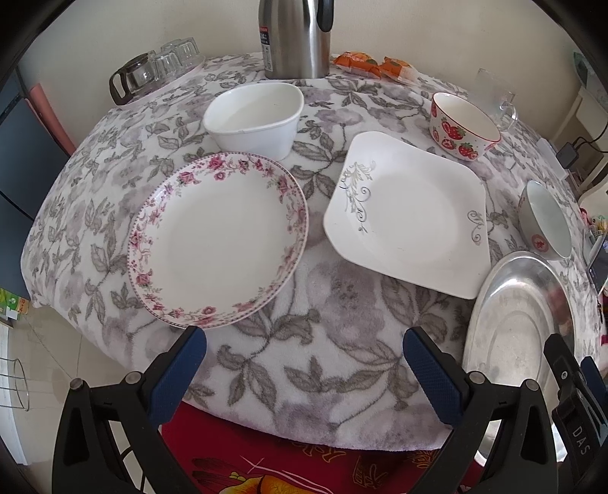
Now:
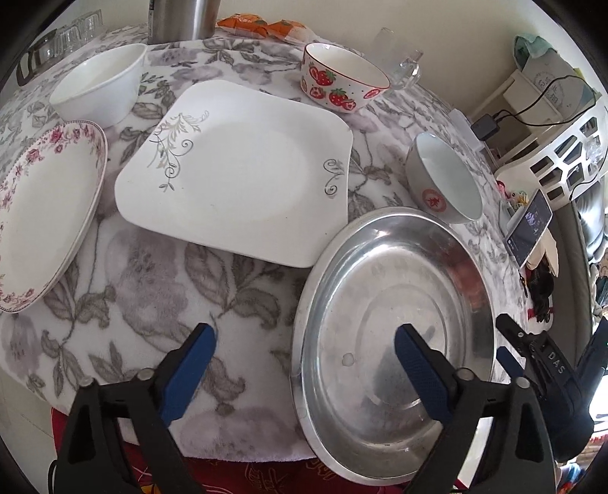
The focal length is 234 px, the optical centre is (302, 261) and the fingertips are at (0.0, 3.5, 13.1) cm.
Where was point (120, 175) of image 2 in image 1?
[326, 217]
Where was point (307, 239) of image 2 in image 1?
[467, 278]
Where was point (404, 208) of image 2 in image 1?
[523, 252]
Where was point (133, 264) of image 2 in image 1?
[337, 292]
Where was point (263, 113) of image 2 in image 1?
[417, 166]
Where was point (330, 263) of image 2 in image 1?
[484, 296]
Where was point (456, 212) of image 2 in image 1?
[554, 252]
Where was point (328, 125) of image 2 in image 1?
[467, 180]
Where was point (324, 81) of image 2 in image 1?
[455, 135]
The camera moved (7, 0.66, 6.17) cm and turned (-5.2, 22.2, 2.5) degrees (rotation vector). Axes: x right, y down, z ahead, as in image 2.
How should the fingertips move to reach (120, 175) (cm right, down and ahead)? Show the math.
In image 1: (326, 217)
Lens distortion: too large to triangulate
Estimated depth ≈ 11.5 cm
Right of the camera ≈ -12.4 cm
Down from the camera ≈ -5.9 cm
Offset = (right, down, depth) − fingertips = (-12.4, -5.9, 11.5) − (0.0, 3.5, 13.1) = (-12.4, -9.4, -1.6) cm
Between the fingers? no
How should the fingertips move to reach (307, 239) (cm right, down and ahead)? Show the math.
In image 1: (467, 278)
Lens distortion: too large to triangulate
Estimated depth ≈ 15.4 cm
Right of the camera = (x − centre x) × depth ÷ focal length = (307 − 302) × 15.4 ÷ 234 = 0.3 cm
Down from the camera = (y − centre y) × depth ÷ focal length = (239 − 261) × 15.4 ÷ 234 = -1.4 cm
Offset = (right, down, depth) − fingertips = (0.3, -1.4, 15.4) − (0.0, 3.5, 13.1) = (0.3, -4.9, 2.3) cm
Between the fingers? no
